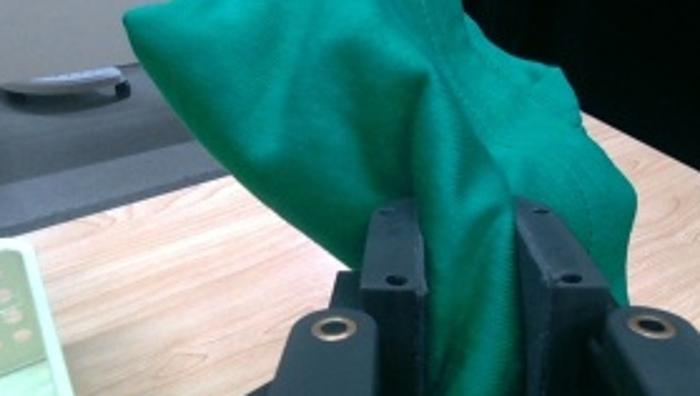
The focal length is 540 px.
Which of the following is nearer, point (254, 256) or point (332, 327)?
point (332, 327)

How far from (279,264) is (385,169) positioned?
0.312 m

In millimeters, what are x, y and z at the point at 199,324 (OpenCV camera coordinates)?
(-96, 82, 360)

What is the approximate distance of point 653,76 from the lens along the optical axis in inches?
48.31

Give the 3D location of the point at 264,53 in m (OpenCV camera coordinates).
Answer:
(-0.015, -0.026, 0.100)

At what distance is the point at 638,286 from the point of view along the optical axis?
1.252 feet

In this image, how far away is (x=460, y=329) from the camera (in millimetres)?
86

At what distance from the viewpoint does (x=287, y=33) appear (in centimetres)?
10.2

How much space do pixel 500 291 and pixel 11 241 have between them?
29.6cm

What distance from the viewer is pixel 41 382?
1.061 feet

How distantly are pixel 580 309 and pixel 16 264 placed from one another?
1.025 feet

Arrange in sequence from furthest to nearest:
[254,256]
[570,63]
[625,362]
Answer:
[570,63]
[254,256]
[625,362]

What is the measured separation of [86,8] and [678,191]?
128.2cm

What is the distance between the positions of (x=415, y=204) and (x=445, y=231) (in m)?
0.012

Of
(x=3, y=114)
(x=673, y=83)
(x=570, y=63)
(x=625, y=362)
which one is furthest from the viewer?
(x=3, y=114)

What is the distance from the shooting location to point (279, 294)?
381mm

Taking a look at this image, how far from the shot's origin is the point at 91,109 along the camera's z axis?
185.7cm

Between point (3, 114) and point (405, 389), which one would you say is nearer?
point (405, 389)

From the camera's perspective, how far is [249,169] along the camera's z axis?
0.098 metres

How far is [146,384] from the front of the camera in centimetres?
32.3

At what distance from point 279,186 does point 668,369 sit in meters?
0.068

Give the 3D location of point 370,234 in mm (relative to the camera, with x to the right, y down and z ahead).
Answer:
(4, 6, 90)

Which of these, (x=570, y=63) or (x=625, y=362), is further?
(x=570, y=63)
